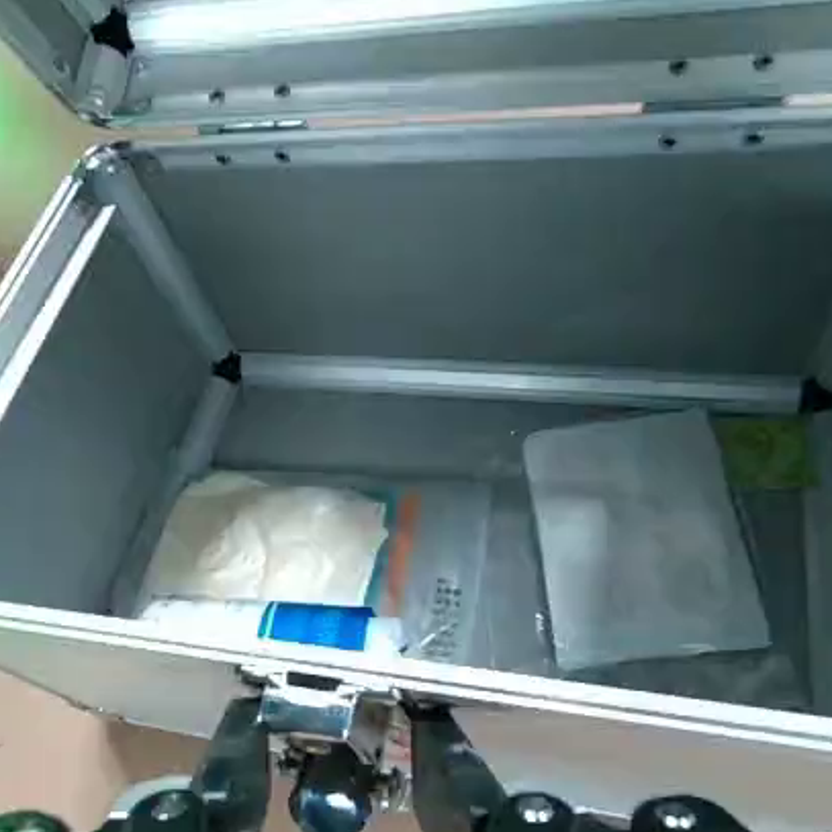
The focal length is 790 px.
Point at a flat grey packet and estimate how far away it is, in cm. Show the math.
Pixel: (644, 546)
Endpoints: (543, 556), (739, 524)
Span in pixels = √((739 − 543)² + (556 − 524)²) = 199 px
Physical span ≈ 6.5 cm
Distance = focal length × physical span ÷ span in pixels = 790 × 6.5 ÷ 199 = 25.8 cm
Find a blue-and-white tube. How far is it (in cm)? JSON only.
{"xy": [317, 624], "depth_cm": 24.6}
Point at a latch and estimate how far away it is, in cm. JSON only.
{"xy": [334, 724], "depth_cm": 14.5}
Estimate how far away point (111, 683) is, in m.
0.206
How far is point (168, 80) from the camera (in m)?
0.247
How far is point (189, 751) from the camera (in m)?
0.269
